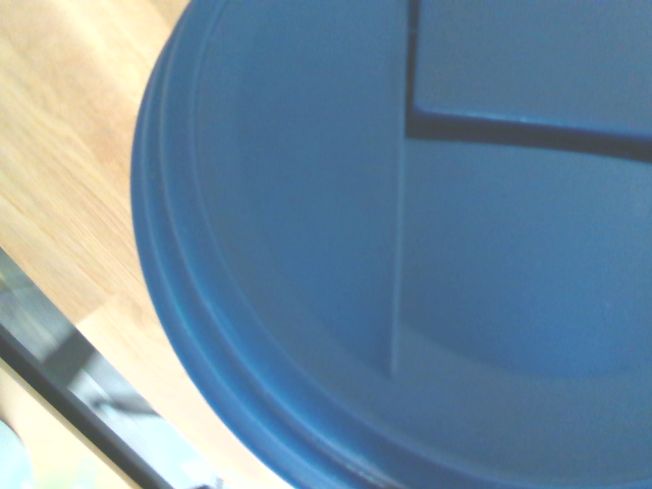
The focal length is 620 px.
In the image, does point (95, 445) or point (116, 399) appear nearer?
point (95, 445)

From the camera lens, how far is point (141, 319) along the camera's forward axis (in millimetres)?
496

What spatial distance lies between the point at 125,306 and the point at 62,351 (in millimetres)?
387

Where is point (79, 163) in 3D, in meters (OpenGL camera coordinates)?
(-0.184, 0.056, -0.464)

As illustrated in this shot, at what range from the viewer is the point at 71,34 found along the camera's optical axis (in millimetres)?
444

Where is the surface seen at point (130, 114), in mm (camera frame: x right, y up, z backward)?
(-144, 92, -457)

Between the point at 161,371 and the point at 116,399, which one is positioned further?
the point at 116,399

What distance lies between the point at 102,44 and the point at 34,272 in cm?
18.1

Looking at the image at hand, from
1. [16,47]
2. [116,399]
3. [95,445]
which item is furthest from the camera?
[116,399]

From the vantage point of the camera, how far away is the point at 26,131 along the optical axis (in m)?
0.457

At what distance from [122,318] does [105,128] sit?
0.488 feet

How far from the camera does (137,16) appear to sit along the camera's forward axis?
0.451 m

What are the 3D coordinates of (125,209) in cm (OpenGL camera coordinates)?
(-15.5, 2.3, -47.7)

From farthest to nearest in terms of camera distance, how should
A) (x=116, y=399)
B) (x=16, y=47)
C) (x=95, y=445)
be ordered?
1. (x=116, y=399)
2. (x=95, y=445)
3. (x=16, y=47)

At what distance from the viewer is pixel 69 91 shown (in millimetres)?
452

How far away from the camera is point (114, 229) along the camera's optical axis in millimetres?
483

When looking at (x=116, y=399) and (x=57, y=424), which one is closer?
(x=57, y=424)

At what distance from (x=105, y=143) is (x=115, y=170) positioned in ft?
0.073

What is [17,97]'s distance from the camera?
45.1 centimetres

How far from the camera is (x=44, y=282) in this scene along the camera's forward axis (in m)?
0.482

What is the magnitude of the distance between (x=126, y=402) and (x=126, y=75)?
29.56 inches

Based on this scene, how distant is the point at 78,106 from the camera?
454 mm

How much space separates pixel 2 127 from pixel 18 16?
0.262 feet
